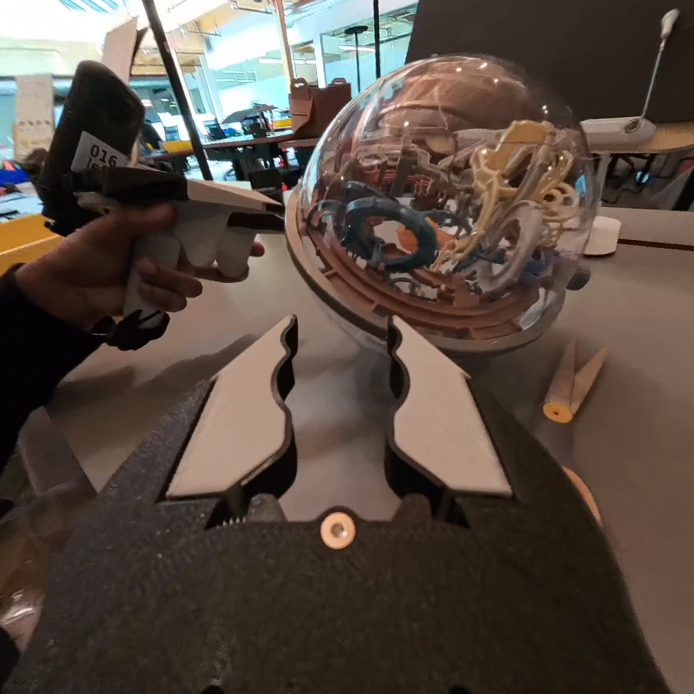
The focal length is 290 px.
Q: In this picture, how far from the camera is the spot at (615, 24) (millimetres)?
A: 289 mm
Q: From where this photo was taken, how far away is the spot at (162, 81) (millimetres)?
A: 4744 mm
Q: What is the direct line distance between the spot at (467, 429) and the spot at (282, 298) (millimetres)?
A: 339 mm
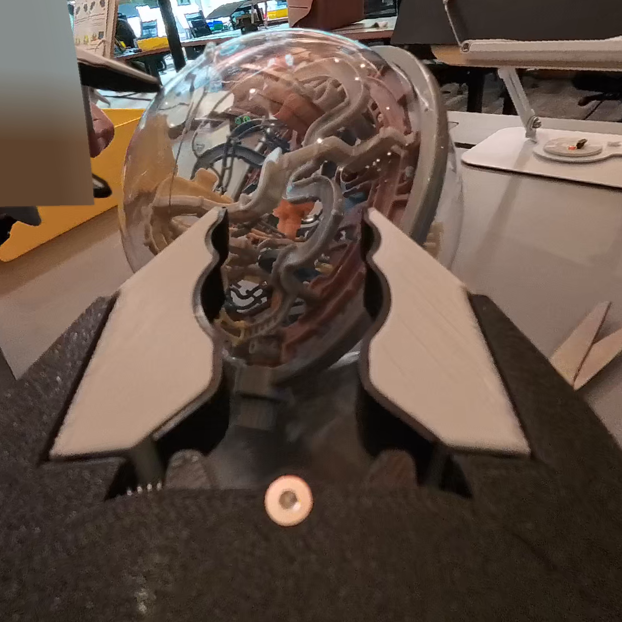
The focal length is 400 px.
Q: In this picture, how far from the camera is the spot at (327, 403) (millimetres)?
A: 257 mm
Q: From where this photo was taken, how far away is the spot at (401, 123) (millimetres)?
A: 159 mm
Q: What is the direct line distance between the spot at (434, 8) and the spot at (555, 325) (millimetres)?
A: 426 mm
